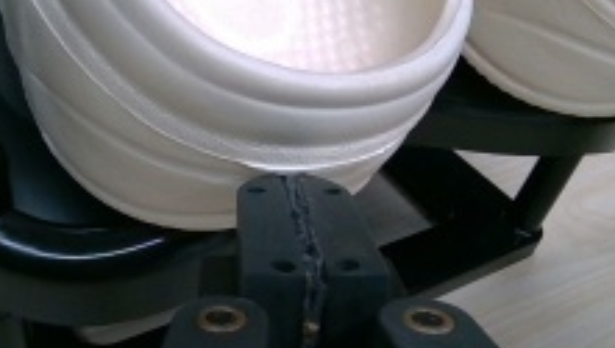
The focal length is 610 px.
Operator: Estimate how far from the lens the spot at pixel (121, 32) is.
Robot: 8 cm.
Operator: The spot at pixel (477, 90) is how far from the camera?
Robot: 20 cm.
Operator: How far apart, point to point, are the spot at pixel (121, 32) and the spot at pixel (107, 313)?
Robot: 8 cm.
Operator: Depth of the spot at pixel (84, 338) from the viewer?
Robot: 22 cm.
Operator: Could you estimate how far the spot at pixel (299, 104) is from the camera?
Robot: 9 cm.
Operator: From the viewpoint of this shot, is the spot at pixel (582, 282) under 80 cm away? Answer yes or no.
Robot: Yes.
